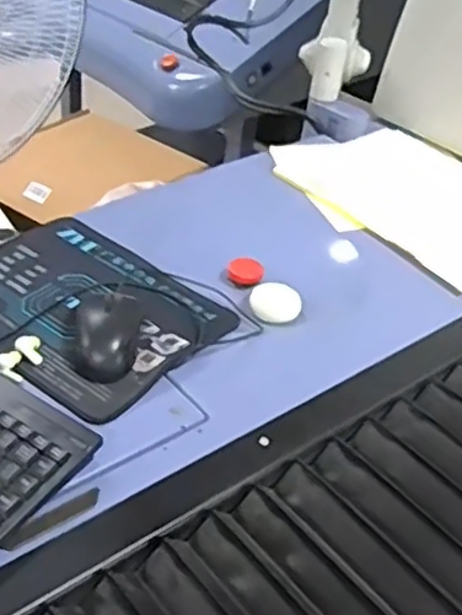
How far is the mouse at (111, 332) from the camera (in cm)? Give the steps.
Endpoints: (106, 291), (106, 384)
Actual size ≈ 8.4 cm
Size in pixels = 384 − 291 = 93 px
Focal length ≈ 730 px
Depth = focal length × actual size ÷ size in pixels = 730 × 8.4 ÷ 93 = 65.9 cm
